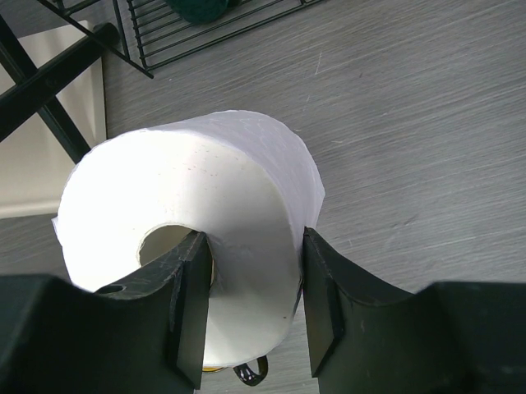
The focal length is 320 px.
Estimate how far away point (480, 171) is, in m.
0.33
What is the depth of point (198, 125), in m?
0.12
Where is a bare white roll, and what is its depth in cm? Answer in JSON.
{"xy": [231, 176], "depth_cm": 11.6}
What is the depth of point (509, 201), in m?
0.32
